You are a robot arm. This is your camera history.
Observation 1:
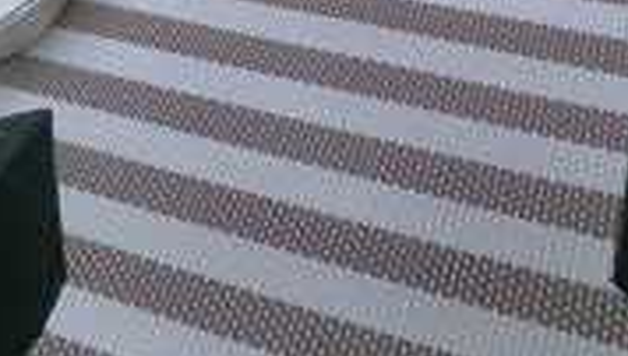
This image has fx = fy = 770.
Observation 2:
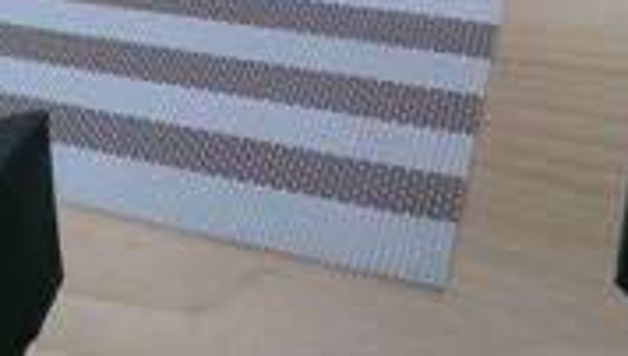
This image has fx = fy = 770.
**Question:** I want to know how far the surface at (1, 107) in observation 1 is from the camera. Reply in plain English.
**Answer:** Somewhere near 20.2 centimetres.

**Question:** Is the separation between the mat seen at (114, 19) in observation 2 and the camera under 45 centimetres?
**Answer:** yes

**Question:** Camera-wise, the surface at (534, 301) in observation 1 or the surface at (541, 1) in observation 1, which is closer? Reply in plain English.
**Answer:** Going with the surface at (534, 301) in observation 1.

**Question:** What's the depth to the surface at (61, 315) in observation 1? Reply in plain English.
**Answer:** 17.2 centimetres.

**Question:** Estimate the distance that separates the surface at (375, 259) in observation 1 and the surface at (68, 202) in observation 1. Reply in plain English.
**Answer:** They're about 7.5 centimetres apart.

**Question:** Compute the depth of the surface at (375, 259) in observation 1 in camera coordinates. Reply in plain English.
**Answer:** Close to 17.2 centimetres.

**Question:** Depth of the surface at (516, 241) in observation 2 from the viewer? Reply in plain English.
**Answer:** It's 16.0 centimetres away.

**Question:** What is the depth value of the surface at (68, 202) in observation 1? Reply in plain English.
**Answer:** Looks like 18.6 centimetres.

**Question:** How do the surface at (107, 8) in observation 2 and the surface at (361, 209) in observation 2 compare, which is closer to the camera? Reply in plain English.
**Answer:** The surface at (361, 209) in observation 2, by the look of it.

